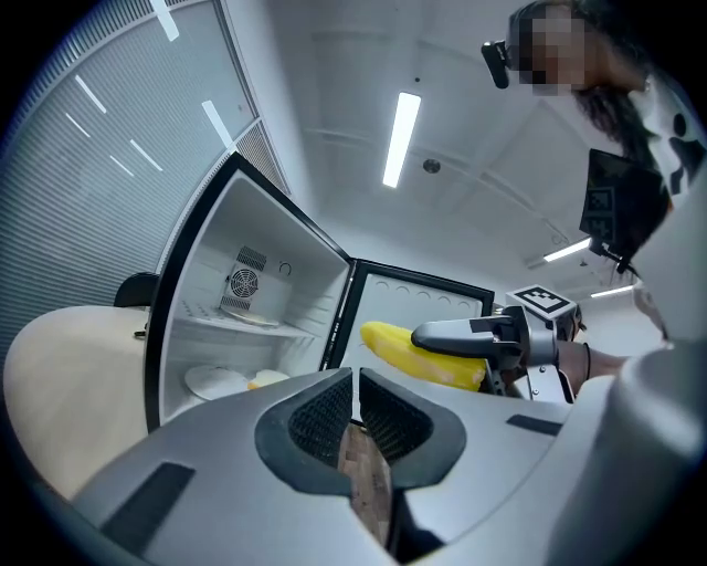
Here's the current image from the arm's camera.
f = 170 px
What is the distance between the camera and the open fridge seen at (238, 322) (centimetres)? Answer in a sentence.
The open fridge seen at (238, 322) has a depth from the camera of 29.9 centimetres.
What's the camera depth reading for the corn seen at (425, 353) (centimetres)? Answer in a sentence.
From where the picture was taken, the corn seen at (425, 353) is about 15.1 centimetres away.
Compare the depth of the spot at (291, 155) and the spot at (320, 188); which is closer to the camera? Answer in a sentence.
Comparing the spot at (291, 155) and the spot at (320, 188), the smaller distance from the camera belongs to the spot at (291, 155).
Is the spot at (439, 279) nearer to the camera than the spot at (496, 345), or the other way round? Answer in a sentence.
In the comparison between the spot at (496, 345) and the spot at (439, 279), the closer to the camera is the spot at (496, 345).
